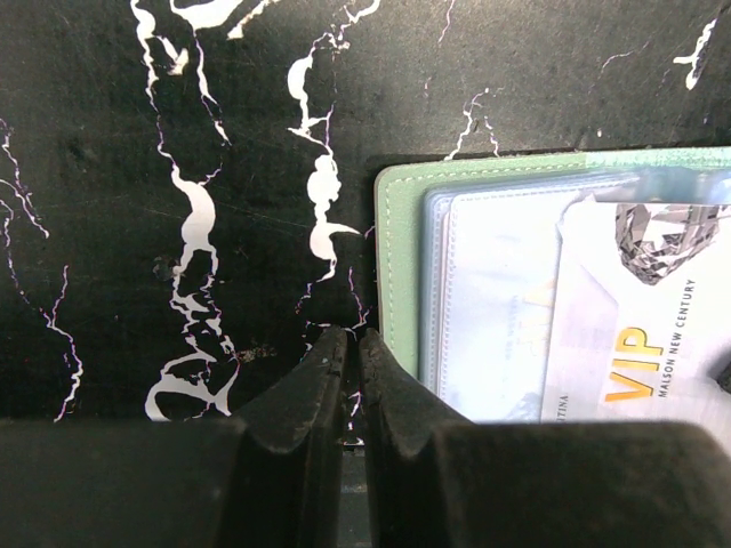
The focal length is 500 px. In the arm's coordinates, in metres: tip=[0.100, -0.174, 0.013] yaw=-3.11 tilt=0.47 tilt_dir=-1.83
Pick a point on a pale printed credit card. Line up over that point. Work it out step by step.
Pale printed credit card: pixel (679, 271)
Where the gripper would land: (350, 335)
Gap right in the image ~ 0.085 m
Gap up in the image ~ 0.026 m
Image right, in the arm's axes = (cos(yaw), sin(yaw)) = (cos(-3.11), sin(-3.11)) = (-1.000, -0.032)
Image up, in the arm's axes = (-sin(yaw), cos(yaw)) = (0.032, -1.000)
Move = gap right * image right + gap up * image up = 0.085 * (-1.000, -0.032) + 0.026 * (0.032, -1.000) = (-0.084, -0.029) m
New position = tip + move = (0.100, -0.174) + (-0.084, -0.029) = (0.016, -0.203) m
Distance to move = sqrt((-0.084)**2 + (-0.029)**2) = 0.089 m
Lined up already (within 0.02 m)? 0.089 >= 0.02, so no
